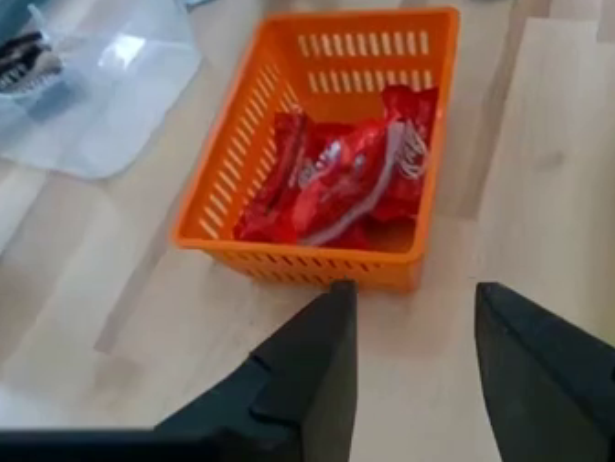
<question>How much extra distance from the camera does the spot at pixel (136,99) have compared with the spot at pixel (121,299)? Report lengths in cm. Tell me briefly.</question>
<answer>Around 8.1 centimeters deeper.</answer>
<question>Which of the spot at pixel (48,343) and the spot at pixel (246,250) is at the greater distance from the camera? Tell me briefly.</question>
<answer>The spot at pixel (48,343), it's more distant.</answer>
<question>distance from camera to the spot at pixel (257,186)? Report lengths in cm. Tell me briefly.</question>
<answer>Approximately 32.0 centimeters.</answer>
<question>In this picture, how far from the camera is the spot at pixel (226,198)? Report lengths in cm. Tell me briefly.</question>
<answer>29.7 centimeters, roughly.</answer>
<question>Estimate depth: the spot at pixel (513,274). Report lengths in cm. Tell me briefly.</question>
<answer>27.3 centimeters, roughly.</answer>
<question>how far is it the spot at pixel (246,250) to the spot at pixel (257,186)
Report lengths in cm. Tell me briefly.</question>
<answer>7.5 centimeters</answer>
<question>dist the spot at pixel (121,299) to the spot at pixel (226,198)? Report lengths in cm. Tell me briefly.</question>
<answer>I get 8.5 centimeters.</answer>
